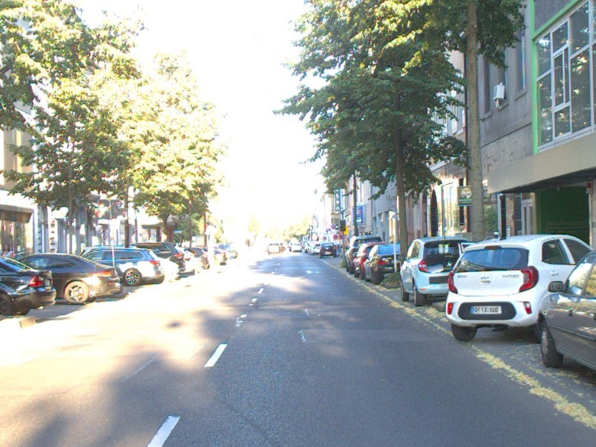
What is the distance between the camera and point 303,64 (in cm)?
3089

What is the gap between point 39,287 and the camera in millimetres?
19926

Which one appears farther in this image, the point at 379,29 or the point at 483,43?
the point at 483,43

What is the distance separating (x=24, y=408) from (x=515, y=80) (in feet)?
74.3

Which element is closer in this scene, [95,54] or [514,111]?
[95,54]

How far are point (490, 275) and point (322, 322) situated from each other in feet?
17.1

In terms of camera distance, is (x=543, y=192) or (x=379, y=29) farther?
(x=543, y=192)

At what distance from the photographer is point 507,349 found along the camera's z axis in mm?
12768

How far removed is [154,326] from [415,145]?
1621 cm

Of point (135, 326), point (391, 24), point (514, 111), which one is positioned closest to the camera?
point (391, 24)

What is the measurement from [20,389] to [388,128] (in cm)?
1947

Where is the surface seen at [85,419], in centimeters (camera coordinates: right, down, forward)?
(-189, 167, 821)

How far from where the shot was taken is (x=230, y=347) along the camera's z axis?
13701 millimetres

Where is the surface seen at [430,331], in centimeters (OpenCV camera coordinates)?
(231, 179, 1592)

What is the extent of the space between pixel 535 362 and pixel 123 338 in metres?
7.59

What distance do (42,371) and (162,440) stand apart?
5.05 metres

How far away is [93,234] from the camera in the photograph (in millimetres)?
57033

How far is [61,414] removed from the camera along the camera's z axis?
28.2 feet

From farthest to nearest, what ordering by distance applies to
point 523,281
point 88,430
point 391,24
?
point 391,24 → point 523,281 → point 88,430

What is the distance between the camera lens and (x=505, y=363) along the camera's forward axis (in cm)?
1160

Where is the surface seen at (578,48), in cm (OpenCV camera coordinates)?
(799, -476, 2626)

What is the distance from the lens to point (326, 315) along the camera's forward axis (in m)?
19.3

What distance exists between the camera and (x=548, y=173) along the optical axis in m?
20.1
